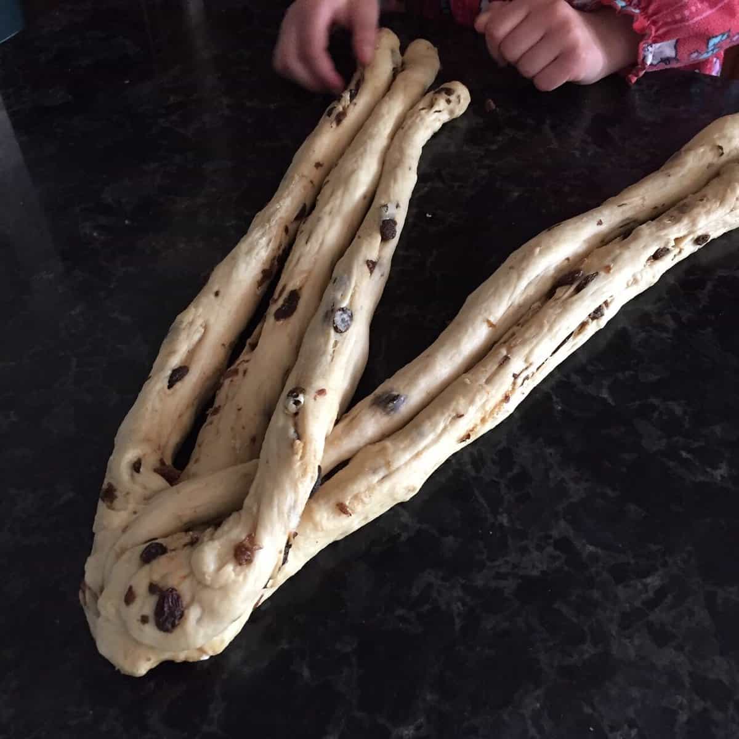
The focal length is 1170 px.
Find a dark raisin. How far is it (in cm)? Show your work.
Position in the image: (169, 610)
Edges: (165, 631), (172, 587)
Span in pixels = √((172 - 165)² + (631 - 587)²) = 45 px
True span ≈ 1.6 cm
Distance from the camera = focal length × true span / span in pixels = 1170 × 1.6 / 45 = 41.6 cm
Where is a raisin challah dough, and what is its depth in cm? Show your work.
Position in the image: (217, 326)
Edges: (80, 596), (385, 29)
Span in pixels = √((385 - 80)² + (596 - 29)²) = 644 px
True span ≈ 28.6 cm
Distance from the camera = focal length × true span / span in pixels = 1170 × 28.6 / 644 = 52.0 cm
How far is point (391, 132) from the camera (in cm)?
59.1
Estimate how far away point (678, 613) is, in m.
0.47
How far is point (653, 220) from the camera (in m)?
0.55
